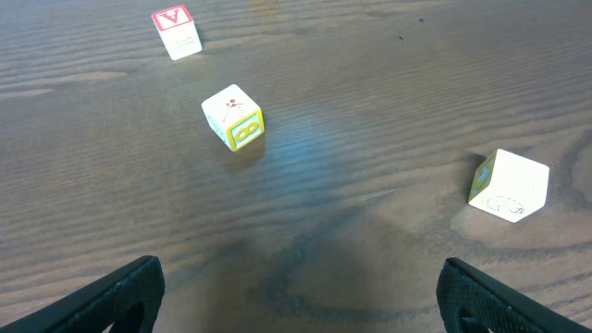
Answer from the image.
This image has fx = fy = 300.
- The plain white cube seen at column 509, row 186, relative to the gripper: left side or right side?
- right
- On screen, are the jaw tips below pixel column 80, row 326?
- no
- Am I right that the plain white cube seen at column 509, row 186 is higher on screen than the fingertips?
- yes
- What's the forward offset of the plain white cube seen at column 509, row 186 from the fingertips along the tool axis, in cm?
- 8.1 cm
